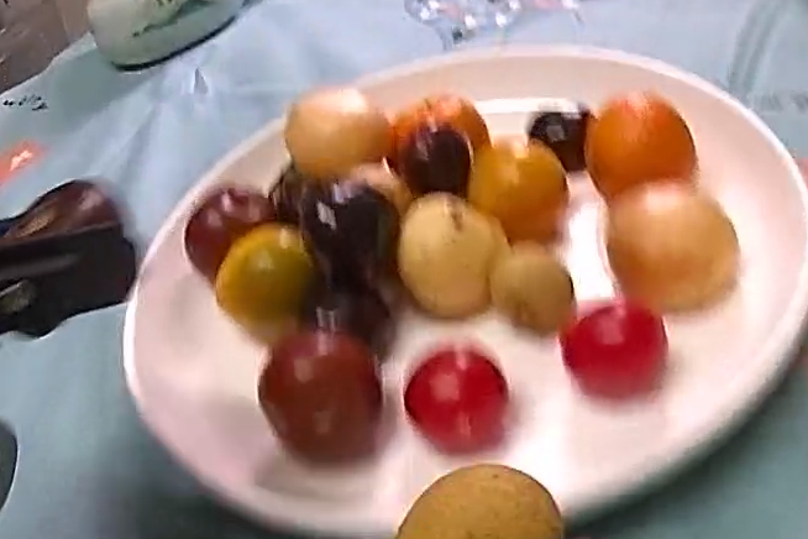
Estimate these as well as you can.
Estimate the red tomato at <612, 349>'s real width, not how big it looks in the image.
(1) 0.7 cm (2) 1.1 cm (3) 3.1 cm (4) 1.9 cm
3

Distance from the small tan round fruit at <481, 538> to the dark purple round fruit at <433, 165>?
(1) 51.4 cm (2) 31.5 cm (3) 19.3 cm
3

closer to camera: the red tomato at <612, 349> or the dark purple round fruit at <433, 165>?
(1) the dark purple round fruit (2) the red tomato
2

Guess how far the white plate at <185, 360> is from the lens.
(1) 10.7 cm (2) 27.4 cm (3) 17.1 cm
2

